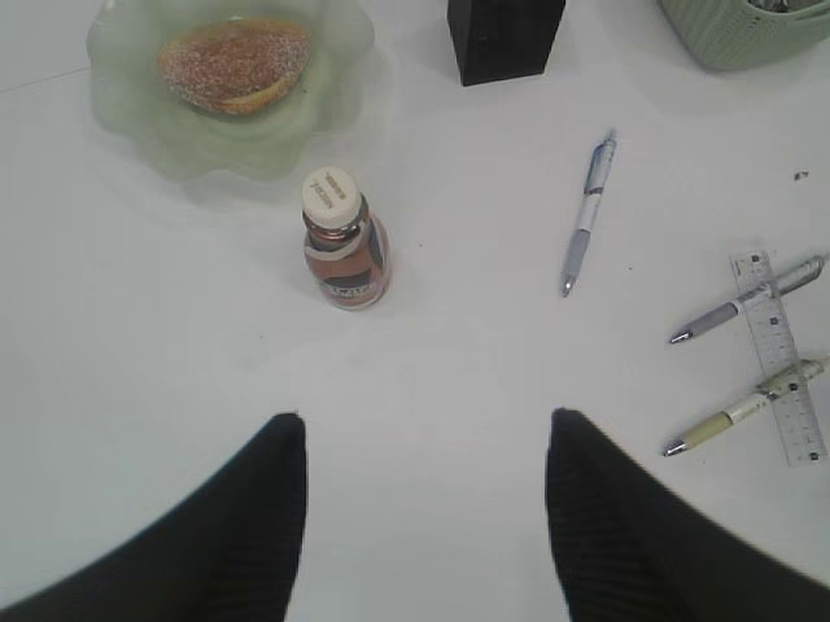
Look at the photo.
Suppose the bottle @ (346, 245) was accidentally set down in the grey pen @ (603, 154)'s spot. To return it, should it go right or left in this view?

Left

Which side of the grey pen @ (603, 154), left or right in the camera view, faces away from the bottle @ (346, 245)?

Right

